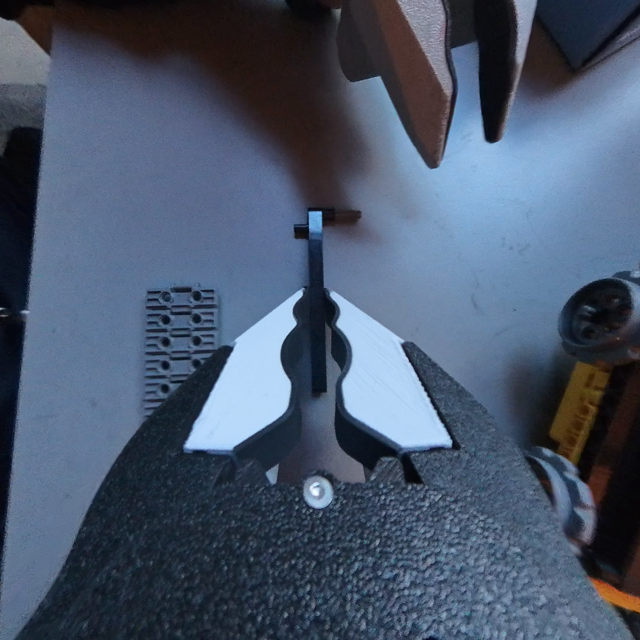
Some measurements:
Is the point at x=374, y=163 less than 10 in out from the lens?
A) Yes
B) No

A) Yes

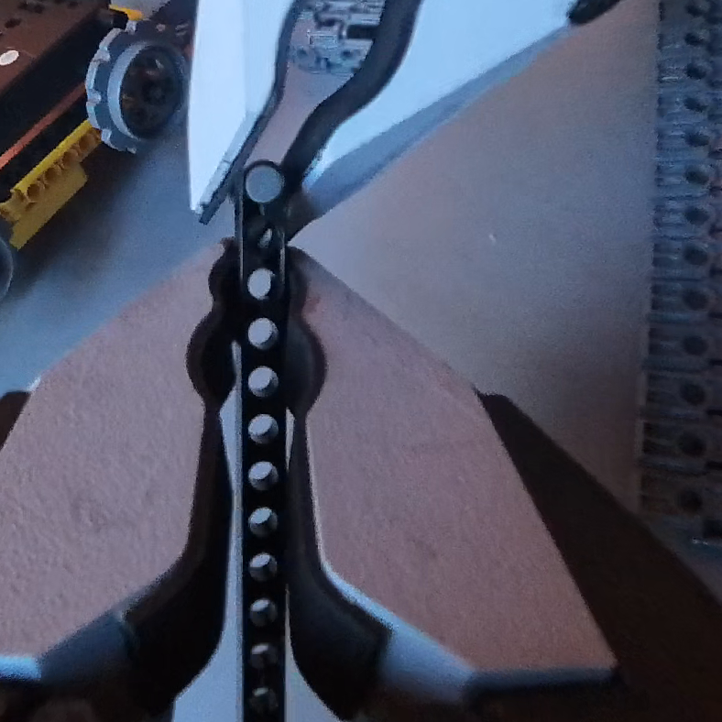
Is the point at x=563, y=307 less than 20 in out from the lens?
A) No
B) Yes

B) Yes

